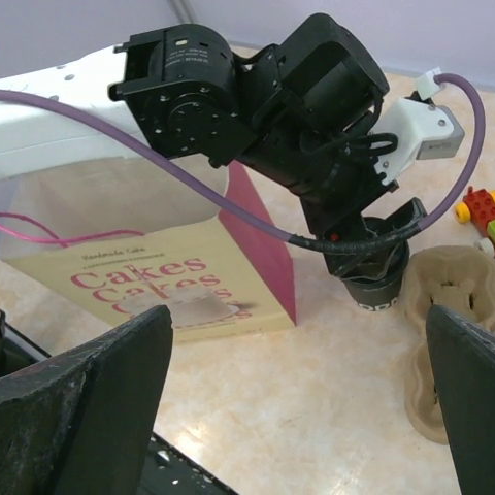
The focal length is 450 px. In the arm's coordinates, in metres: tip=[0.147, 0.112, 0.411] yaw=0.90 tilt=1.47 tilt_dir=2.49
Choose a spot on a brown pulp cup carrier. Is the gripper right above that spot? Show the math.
Brown pulp cup carrier: pixel (451, 272)
Where the gripper would land: (382, 479)
Gap right in the picture ≈ 0.104 m
Gap up in the picture ≈ 0.213 m
Picture right, in the arm's axes = (cos(yaw), sin(yaw)) = (cos(0.90), sin(0.90)) = (0.622, 0.783)
Picture up, in the arm's axes = (-sin(yaw), cos(yaw)) = (-0.783, 0.622)
Move = gap right × picture right + gap up × picture up = 0.104 × (0.622, 0.783) + 0.213 × (-0.783, 0.622) = (-0.102, 0.214) m
Target = tip + move = (0.147, 0.112) + (-0.102, 0.214) = (0.045, 0.326) m
Distance to move = √((-0.102)² + 0.214²) = 0.237 m
Lined up (within 0.02 m)? 0.237 ≥ 0.02, so no
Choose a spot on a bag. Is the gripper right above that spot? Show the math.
Bag: pixel (205, 267)
Where the gripper would land: (382, 479)
Gap right in the picture ≈ -0.140 m
Gap up in the picture ≈ 0.162 m
Picture right, in the arm's axes = (cos(yaw), sin(yaw)) = (cos(0.90), sin(0.90)) = (0.622, 0.783)
Picture up, in the arm's axes = (-sin(yaw), cos(yaw)) = (-0.783, 0.622)
Move = gap right × picture right + gap up × picture up = -0.140 × (0.622, 0.783) + 0.162 × (-0.783, 0.622) = (-0.214, -0.009) m
Target = tip + move = (0.147, 0.112) + (-0.214, -0.009) = (-0.067, 0.103) m
Distance to move = √((-0.214)² + (-0.009)²) = 0.214 m
Lined up (within 0.02 m)? 0.214 ≥ 0.02, so no
